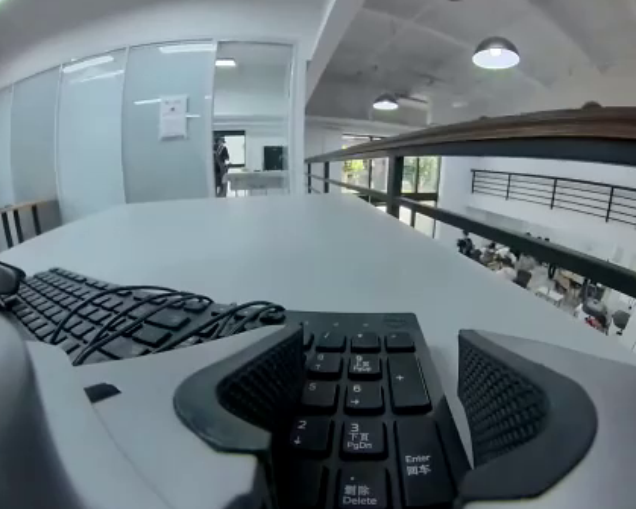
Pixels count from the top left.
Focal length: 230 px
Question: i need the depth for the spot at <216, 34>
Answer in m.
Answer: 1.79m

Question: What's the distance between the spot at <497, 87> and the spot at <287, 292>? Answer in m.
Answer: 6.31m

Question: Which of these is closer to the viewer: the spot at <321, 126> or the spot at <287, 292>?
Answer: the spot at <287, 292>

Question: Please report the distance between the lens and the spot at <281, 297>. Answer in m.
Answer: 0.24m

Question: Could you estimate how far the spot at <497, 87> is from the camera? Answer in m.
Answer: 3.32m

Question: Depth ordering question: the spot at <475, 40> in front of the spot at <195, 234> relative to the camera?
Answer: no

